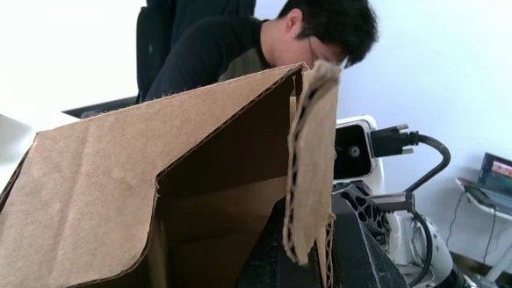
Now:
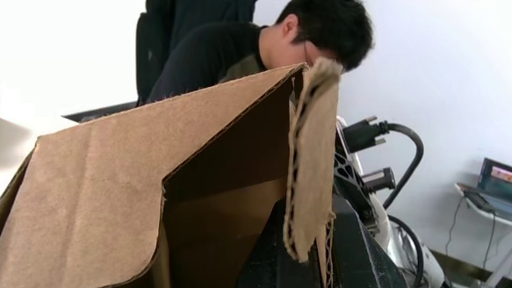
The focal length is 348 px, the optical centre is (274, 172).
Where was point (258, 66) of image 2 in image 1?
[260, 60]
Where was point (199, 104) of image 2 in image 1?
moved
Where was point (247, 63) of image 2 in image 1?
[248, 57]
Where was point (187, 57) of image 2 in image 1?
[189, 52]
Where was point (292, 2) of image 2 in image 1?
out of view
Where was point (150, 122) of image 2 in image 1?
moved
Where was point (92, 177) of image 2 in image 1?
moved
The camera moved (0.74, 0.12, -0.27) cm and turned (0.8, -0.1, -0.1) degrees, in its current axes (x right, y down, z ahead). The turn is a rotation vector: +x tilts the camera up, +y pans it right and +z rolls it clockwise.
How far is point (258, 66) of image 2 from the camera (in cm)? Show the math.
In image 1: (260, 60)
Lens distortion: small
With the camera's turn undone = (260, 60) rotated by (-0.8, 0.1, 0.1) degrees = (261, 65)
Disparity in x = 261 - 258 = 3 px, too small to triangulate
Estimated depth ≈ 90.3 cm
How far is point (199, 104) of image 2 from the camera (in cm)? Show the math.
In image 1: it moved, so can't triangulate
Estimated depth ≈ 8.4 cm
